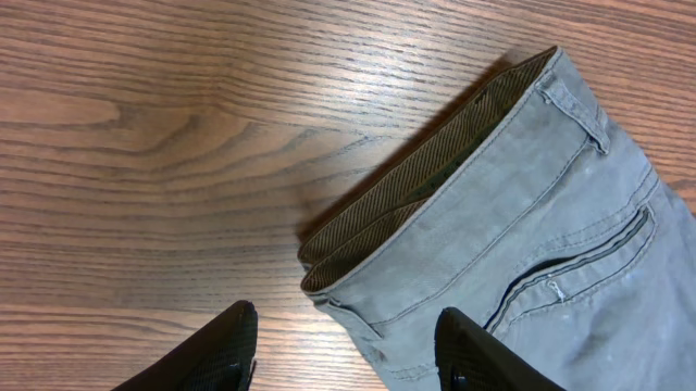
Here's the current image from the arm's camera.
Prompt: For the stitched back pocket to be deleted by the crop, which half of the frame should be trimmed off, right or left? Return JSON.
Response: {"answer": "right"}

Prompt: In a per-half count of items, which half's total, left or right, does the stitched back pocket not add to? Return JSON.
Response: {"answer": "left"}

